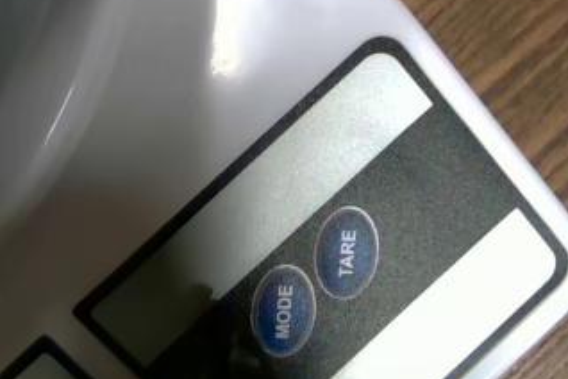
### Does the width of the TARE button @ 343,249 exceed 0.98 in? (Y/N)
N.

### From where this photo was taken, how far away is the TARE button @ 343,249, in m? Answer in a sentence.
Looking through the camera, the TARE button @ 343,249 is about 0.098 m away.

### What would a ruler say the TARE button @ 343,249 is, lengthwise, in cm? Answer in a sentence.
Physically, the TARE button @ 343,249 is about 1.6 cm in length.

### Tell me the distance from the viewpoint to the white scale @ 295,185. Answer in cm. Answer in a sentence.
The white scale @ 295,185 appears at a camera distance of 9.6 cm.

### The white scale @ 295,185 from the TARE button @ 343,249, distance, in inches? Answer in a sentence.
In the real scene, the white scale @ 295,185 and the TARE button @ 343,249 are separated by 0.5 in, point to point.

